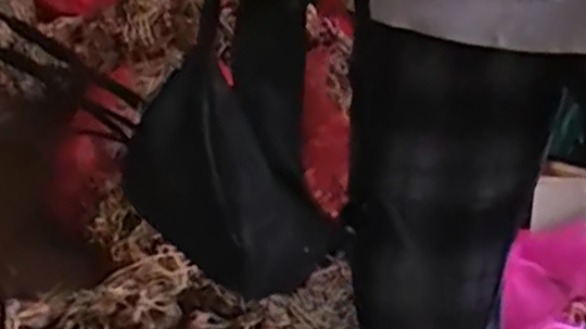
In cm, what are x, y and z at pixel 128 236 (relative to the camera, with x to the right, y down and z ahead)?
(-28.7, 12.5, 141.8)

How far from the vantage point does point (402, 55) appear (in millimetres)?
619

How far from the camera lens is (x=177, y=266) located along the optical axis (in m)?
1.311

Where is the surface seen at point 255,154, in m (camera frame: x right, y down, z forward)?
(-0.025, -0.006, 0.535)

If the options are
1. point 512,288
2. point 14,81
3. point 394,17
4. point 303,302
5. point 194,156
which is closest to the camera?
point 194,156

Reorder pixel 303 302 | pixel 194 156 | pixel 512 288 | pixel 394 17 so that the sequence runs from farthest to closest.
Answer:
pixel 303 302 > pixel 512 288 > pixel 394 17 > pixel 194 156

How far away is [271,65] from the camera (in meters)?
0.555

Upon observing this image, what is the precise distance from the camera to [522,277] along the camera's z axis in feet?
3.569

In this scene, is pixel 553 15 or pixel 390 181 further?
pixel 390 181

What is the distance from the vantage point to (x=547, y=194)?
5.069 ft

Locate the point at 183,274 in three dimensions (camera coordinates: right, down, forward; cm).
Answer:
(-17.1, 17.2, 127.3)

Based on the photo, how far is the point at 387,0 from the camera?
597 millimetres

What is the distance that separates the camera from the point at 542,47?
546 millimetres

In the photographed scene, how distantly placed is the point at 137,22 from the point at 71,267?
0.870m

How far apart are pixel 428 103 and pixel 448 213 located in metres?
0.094

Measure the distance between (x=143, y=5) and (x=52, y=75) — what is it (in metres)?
0.305

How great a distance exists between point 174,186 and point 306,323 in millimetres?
693

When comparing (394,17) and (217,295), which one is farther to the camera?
(217,295)

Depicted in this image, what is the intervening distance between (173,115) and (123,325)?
65.1 centimetres

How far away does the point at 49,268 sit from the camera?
156.6 cm

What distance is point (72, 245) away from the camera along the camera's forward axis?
1531mm

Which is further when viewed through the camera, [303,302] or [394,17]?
[303,302]

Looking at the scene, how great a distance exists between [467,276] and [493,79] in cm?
17.2
